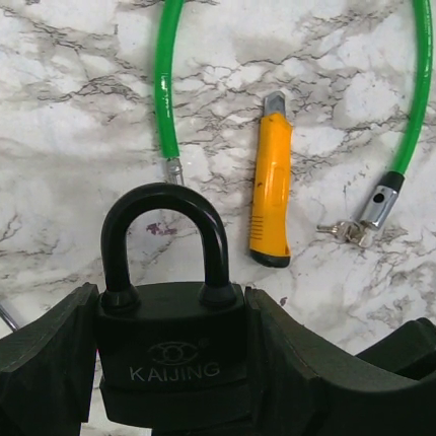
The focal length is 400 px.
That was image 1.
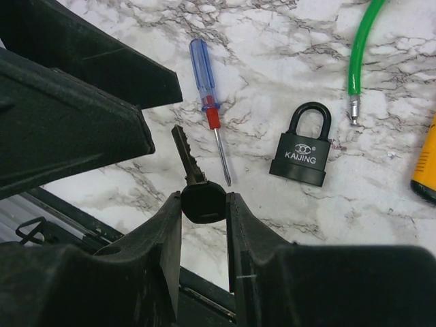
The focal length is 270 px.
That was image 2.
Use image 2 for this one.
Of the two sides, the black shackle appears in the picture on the right.
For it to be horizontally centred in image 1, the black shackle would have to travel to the right.
